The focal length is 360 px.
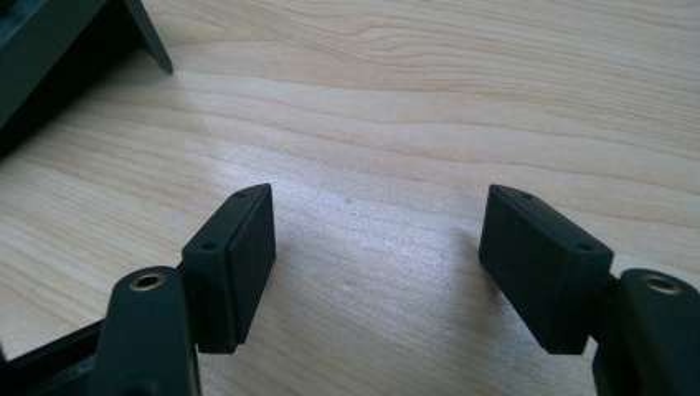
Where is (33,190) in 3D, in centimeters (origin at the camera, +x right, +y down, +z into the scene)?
(-10.3, -0.2, 11.6)

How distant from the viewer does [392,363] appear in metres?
0.091

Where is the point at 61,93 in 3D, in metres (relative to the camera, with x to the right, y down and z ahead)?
(-0.110, -0.040, 0.137)

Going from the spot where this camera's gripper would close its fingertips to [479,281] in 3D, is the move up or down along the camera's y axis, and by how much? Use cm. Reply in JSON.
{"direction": "down", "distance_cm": 1.7}

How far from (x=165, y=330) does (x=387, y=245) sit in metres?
0.068

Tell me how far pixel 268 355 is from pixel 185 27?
0.141 m

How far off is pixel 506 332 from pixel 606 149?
77 mm

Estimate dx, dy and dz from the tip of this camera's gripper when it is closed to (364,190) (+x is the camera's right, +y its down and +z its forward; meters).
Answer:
(-0.004, -0.009, 0.003)

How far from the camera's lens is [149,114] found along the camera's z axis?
0.132m

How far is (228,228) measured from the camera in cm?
6.9

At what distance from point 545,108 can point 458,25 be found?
0.179 feet

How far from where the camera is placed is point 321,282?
101mm

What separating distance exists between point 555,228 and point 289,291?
0.067 meters

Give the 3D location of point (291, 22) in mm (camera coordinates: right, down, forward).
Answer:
(-26, -77, 158)

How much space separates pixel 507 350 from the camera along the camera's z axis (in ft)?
0.303

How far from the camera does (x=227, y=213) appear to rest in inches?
2.94

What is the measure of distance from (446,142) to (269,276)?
7.4cm

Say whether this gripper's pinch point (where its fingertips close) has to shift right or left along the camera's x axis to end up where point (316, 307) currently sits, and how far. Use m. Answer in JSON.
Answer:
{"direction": "left", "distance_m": 0.018}

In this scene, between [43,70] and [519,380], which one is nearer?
[519,380]

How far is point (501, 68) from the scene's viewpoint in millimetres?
144

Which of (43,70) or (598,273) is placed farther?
(43,70)

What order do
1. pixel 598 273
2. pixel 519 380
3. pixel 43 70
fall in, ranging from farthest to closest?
pixel 43 70 → pixel 519 380 → pixel 598 273

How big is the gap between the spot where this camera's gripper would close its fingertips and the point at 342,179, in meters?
0.018

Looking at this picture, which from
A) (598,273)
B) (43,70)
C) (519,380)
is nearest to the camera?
(598,273)

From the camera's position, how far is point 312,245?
0.107 meters

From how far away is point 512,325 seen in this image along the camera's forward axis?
95 millimetres

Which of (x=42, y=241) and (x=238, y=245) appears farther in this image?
(x=42, y=241)
